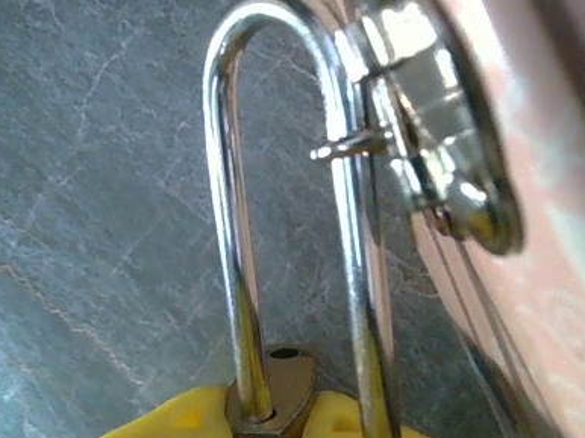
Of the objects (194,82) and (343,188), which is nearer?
(343,188)

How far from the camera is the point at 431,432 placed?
0.371 ft

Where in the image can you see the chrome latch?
(432,115)

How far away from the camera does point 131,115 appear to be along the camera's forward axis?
11.6 centimetres

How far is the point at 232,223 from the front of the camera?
0.08 metres

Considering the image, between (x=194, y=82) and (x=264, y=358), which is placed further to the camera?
(x=194, y=82)

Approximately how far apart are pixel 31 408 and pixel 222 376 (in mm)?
39

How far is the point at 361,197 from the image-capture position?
0.199ft

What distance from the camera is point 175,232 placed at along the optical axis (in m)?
0.12

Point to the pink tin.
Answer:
(576, 297)

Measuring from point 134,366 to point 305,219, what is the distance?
44 millimetres

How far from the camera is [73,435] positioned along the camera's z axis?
0.384 feet

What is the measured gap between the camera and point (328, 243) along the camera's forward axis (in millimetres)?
114

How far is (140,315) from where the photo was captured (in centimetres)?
11.6

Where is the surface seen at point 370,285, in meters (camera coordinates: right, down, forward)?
(0.008, 0.007, 0.063)

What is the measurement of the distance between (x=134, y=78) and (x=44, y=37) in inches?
0.81

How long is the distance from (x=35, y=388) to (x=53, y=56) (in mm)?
66

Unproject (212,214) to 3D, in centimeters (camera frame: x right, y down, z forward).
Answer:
(-1.5, -0.1, 11.5)

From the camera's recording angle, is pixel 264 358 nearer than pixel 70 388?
Yes
